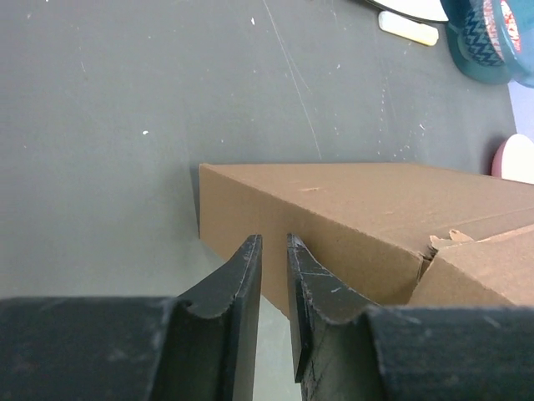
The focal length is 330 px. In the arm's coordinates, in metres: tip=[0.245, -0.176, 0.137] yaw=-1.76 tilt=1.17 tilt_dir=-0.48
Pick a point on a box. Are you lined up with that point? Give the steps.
Box: at (368, 219)
Where the gripper would land if it went straight down: (186, 253)
Gap right in the image ≈ 0.026 m
Gap up in the image ≈ 0.009 m
Image right, in the arm's axes = (cos(yaw), sin(yaw)) = (cos(-1.76), sin(-1.76)) = (-0.188, -0.982)
Image up, in the arm's axes = (-sin(yaw), cos(yaw)) = (0.982, -0.188)
Move = gap right × image right + gap up × image up = 0.026 × (-0.188, -0.982) + 0.009 × (0.982, -0.188) = (0.004, -0.027) m
Goal = tip + move = (0.245, -0.176) + (0.004, -0.027) = (0.249, -0.203) m
Length of the move = √(0.004² + (-0.027)²) = 0.027 m
Lined up (within 0.02 m)? 0.027 ≥ 0.02, so no
